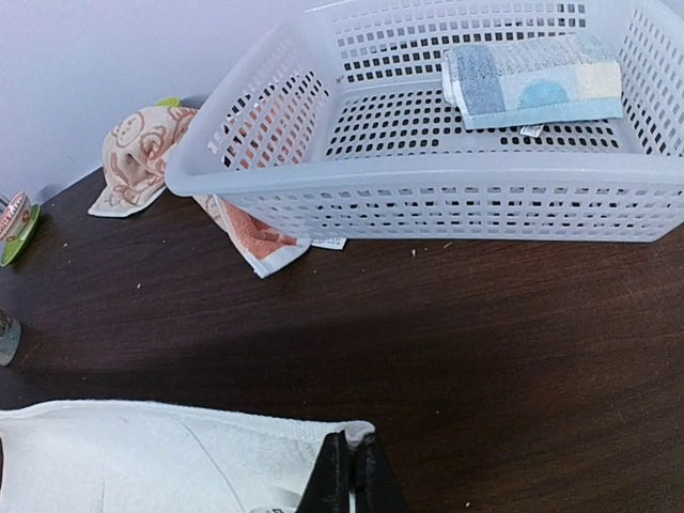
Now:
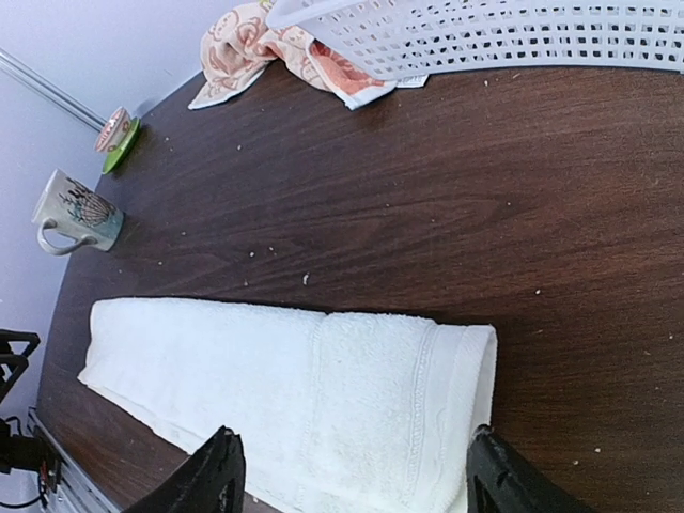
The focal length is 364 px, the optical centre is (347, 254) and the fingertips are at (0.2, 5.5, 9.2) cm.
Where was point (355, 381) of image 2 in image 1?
out of view
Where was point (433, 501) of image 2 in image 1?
out of view
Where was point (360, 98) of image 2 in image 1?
[271, 264]
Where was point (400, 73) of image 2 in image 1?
[315, 232]
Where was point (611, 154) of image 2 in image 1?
[548, 349]
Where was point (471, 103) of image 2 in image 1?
[396, 279]
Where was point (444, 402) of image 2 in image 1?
out of view
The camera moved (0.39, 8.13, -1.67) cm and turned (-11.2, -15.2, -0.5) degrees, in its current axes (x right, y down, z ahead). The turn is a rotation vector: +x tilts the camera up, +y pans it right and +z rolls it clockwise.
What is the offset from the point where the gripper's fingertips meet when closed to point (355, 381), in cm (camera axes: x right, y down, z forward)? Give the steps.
In image 1: out of view, so can't triangulate
Depth ≈ 19.3 cm
Right of the camera ≈ 0.4 cm
Down from the camera ≈ 7.0 cm
Offset = (right, down, depth) − fingertips = (0.4, 7.0, 19.3) − (0.2, 5.5, 9.2) = (0.2, 1.5, 10.1) cm
Between the fingers? no
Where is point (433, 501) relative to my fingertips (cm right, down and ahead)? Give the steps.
In image 1: out of view, so can't triangulate
Depth ≈ 14.1 cm
Right of the camera ≈ 4.1 cm
Down from the camera ≈ 11.7 cm
Offset = (right, down, depth) − fingertips = (4.1, 11.7, 14.1) − (0.2, 5.5, 9.2) = (3.9, 6.2, 4.9) cm
Between the fingers? no
